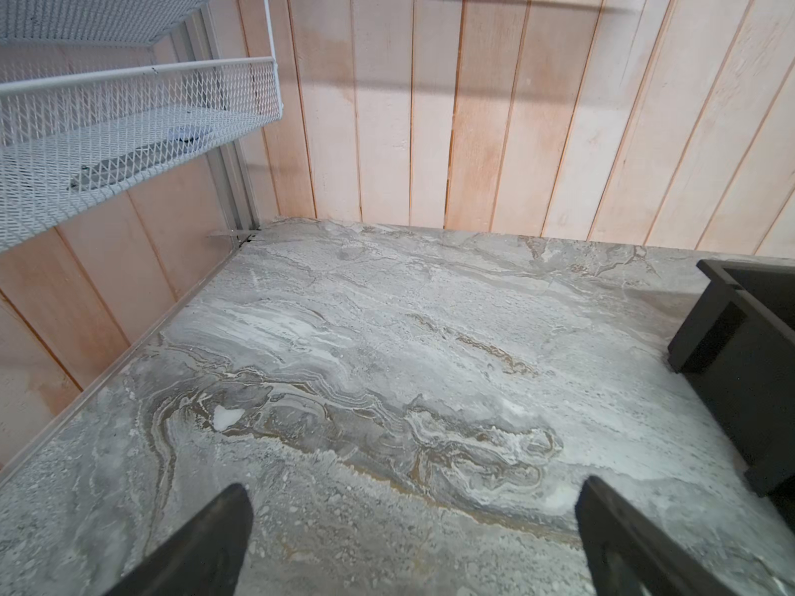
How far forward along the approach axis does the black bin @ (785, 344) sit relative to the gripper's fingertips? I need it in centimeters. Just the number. 9.3
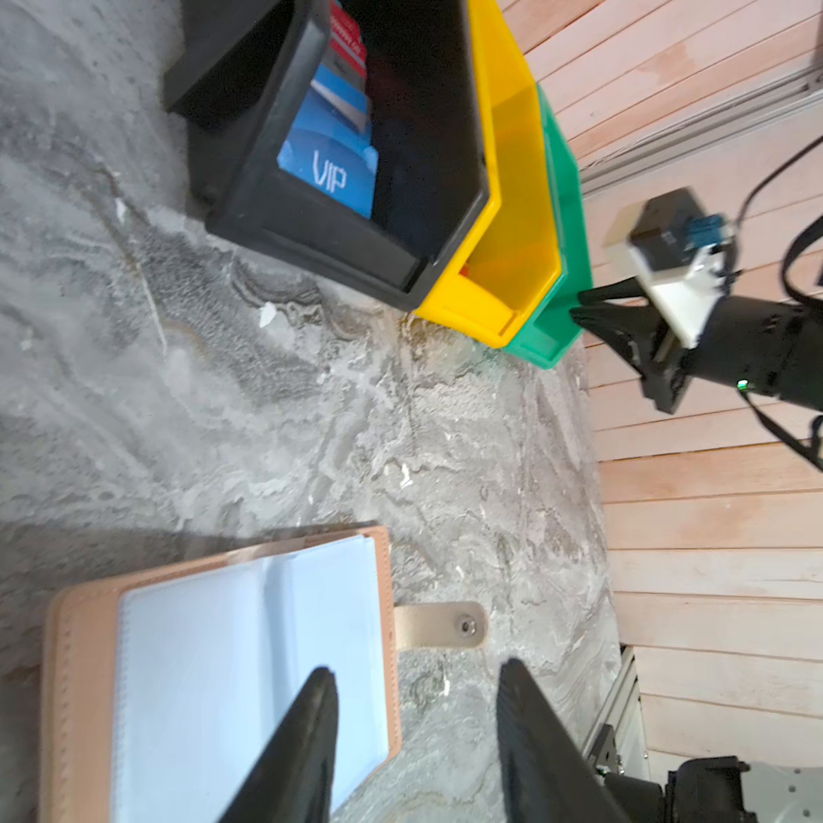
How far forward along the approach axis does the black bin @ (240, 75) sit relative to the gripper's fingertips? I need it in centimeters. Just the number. 12.6
